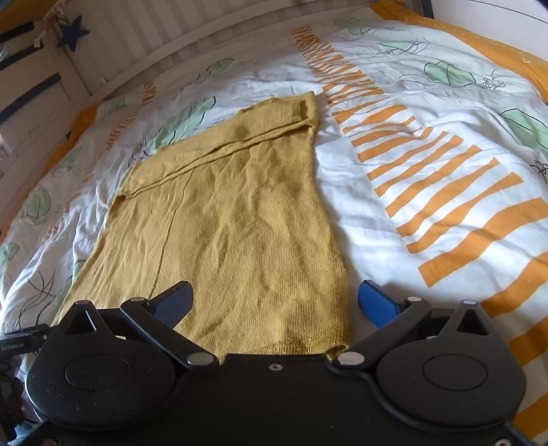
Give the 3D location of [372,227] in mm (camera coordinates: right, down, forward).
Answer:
(76, 2, 196)

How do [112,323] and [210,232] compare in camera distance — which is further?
[210,232]

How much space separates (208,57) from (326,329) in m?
1.35

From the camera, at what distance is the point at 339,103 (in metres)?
0.38

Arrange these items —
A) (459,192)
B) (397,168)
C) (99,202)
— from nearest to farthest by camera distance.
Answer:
(459,192) < (397,168) < (99,202)

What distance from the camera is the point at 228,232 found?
25.9cm

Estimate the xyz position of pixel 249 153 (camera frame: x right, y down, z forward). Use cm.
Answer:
(-4.0, -10.5, 36.3)

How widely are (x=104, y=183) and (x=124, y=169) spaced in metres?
0.07

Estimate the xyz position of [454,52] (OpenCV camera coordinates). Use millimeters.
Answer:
(413, -404, 386)

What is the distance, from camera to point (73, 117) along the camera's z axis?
1052 mm

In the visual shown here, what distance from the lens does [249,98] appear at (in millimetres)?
542

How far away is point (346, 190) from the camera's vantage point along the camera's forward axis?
243 mm

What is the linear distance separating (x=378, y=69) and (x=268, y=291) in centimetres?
49.6

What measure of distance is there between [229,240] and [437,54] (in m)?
0.61

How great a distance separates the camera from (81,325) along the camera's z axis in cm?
6.7

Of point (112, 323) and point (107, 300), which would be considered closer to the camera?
point (112, 323)

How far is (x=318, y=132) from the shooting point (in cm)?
34.0

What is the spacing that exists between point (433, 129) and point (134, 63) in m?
1.54

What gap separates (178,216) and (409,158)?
0.28 meters

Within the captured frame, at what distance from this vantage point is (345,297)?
15.5cm

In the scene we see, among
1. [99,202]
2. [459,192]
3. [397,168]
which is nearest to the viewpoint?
[459,192]

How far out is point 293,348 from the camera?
0.433ft

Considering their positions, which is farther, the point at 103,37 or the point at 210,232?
the point at 103,37
